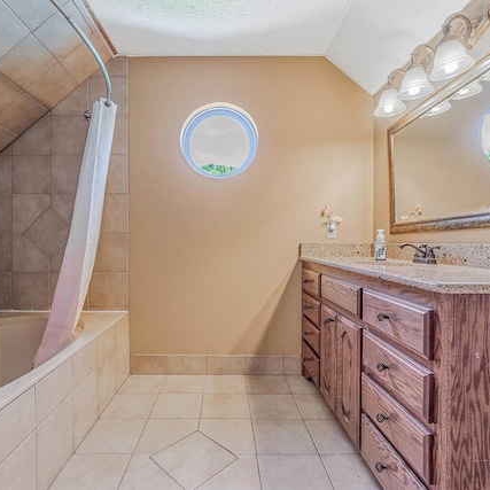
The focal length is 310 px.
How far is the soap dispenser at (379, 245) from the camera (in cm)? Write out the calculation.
Edge pixels: (380, 229), (380, 260)
Physical size ≈ 18.2 cm
Size in pixels = 260 − 229 = 31 px
Depth = focal length × physical size / size in pixels = 310 × 18.2 / 31 = 182.0 cm
